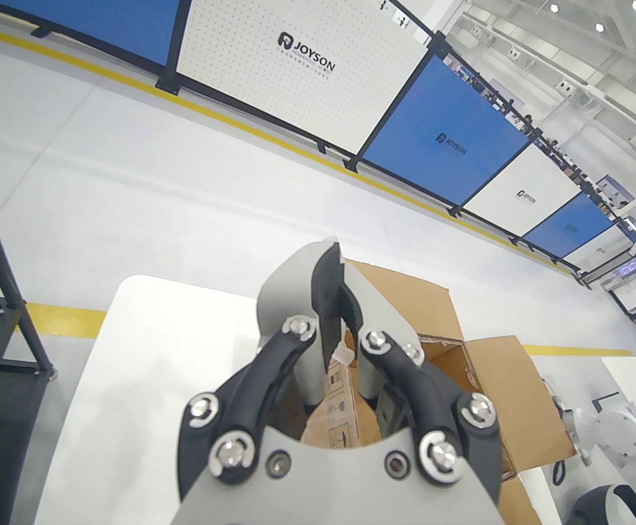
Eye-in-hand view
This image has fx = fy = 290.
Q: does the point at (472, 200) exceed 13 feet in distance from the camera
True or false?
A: False
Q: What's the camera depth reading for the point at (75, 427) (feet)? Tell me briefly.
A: Roughly 1.1 feet.
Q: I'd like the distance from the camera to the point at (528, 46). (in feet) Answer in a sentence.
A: It's 14.4 feet away.
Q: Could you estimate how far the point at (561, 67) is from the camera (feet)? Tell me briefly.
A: About 13.3 feet.
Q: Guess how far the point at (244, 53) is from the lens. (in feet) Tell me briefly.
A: Estimated at 5.9 feet.
